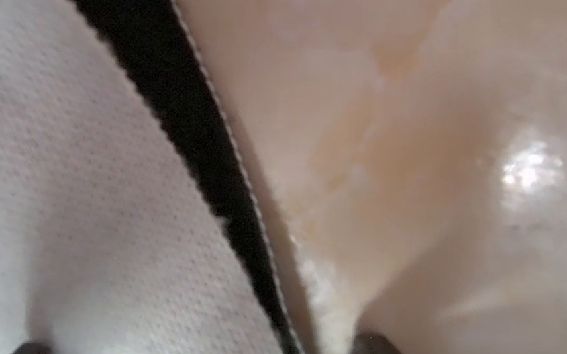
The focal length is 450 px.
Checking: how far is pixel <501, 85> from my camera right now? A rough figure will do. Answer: 0.08m.
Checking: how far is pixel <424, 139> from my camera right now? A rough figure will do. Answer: 0.08m.
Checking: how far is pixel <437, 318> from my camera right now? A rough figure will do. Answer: 0.10m.
